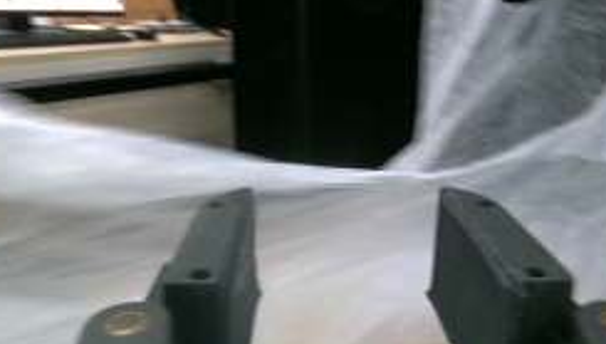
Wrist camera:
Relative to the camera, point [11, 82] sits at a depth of 111.4 cm.
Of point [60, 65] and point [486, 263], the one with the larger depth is point [60, 65].
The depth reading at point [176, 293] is 7.3 cm.
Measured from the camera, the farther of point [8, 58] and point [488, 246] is point [8, 58].
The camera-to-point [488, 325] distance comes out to 7.9 cm.
